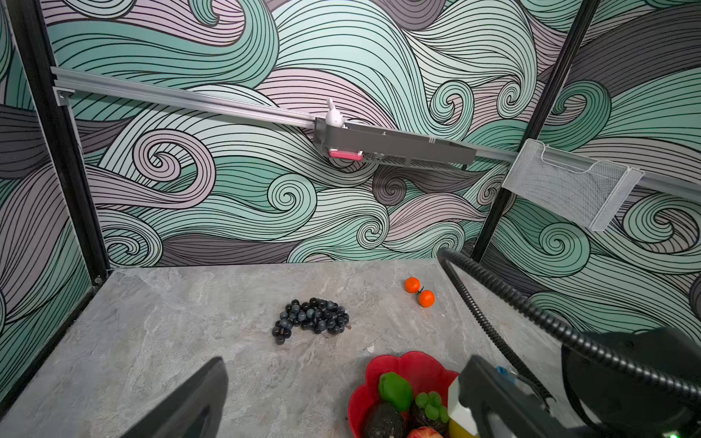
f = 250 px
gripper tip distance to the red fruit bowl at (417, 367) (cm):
44.7
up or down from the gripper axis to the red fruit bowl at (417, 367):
down
